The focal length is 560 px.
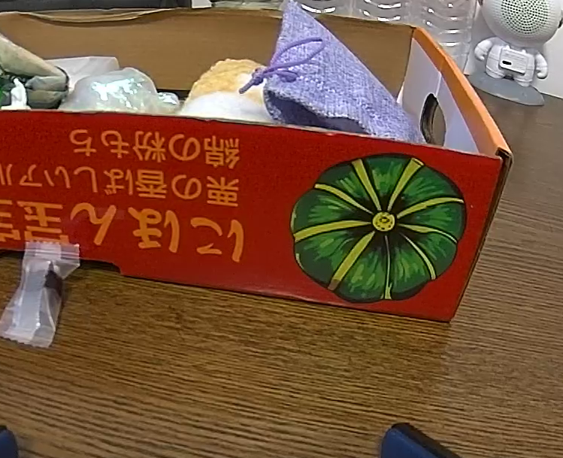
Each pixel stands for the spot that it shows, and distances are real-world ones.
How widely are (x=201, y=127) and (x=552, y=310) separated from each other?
169 millimetres

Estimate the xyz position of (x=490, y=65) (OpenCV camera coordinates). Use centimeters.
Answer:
(21.8, -17.1, 53.4)

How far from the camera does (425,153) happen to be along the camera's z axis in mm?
173

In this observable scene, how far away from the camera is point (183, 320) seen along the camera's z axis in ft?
0.650

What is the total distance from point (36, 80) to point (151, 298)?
0.401ft

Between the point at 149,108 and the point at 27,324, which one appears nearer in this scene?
the point at 27,324

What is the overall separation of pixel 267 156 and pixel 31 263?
102mm

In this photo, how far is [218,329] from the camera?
0.645 feet

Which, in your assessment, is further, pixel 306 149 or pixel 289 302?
pixel 289 302

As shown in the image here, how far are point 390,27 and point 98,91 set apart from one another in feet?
0.689

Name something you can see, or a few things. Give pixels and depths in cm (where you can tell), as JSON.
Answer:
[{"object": "yellow plush", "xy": [226, 86]}, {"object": "red cardboard box", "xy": [125, 217], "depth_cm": 19.9}, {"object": "white speaker", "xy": [519, 37], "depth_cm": 49.9}, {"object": "purple pouch", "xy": [331, 82], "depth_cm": 22.5}]

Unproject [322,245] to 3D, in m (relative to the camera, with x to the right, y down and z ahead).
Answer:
(0.015, 0.006, 0.197)

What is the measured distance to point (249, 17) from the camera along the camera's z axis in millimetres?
373

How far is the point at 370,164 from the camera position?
6.98 inches

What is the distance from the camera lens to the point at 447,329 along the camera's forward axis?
20.9 cm

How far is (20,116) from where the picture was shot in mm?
179

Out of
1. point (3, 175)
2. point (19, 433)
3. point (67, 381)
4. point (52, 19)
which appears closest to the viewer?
point (19, 433)

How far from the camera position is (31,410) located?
0.156m
